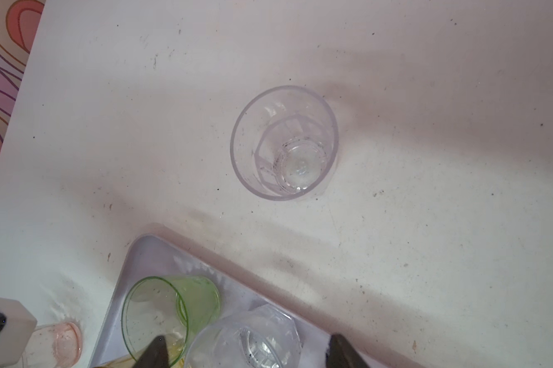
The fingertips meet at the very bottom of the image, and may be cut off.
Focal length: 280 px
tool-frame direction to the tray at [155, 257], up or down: down
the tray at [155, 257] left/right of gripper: left
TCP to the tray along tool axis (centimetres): 21.5
